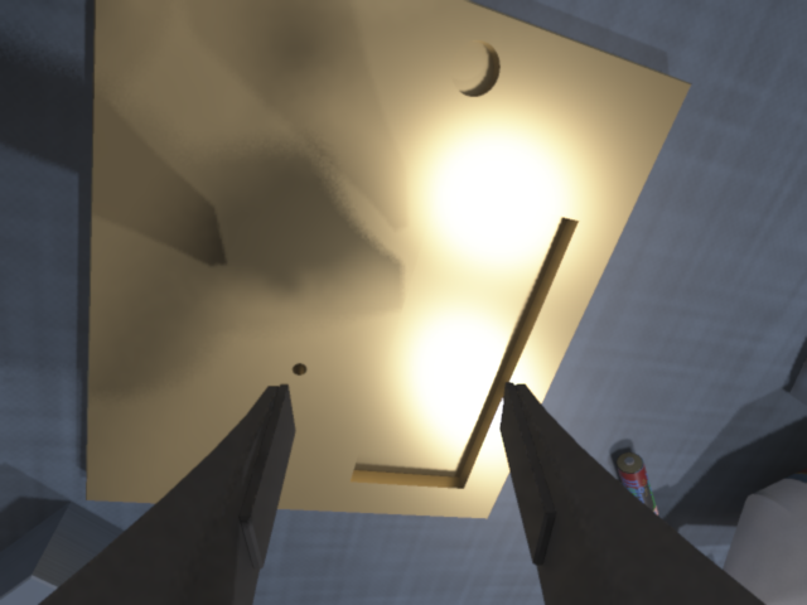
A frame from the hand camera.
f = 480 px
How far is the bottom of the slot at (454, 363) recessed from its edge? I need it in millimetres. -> 6
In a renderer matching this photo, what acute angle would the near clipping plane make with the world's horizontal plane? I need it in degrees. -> 28
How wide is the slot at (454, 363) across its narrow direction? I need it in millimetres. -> 44
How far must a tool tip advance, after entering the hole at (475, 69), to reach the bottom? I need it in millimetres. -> 4
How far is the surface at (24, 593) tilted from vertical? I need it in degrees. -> 89
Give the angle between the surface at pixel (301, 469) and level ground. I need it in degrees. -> 0
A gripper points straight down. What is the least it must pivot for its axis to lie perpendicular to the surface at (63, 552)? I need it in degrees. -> 90
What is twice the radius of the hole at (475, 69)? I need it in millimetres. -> 12
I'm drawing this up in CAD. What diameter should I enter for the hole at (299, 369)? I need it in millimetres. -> 4
